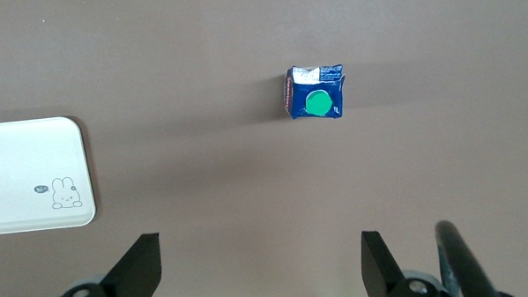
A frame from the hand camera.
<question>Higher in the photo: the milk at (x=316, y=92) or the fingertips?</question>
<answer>The milk at (x=316, y=92).</answer>
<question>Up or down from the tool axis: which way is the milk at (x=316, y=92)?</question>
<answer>Up.</answer>
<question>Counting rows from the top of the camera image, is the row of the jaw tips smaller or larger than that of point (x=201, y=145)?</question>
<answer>Larger.</answer>
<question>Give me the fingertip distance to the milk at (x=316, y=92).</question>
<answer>27.5 cm.</answer>
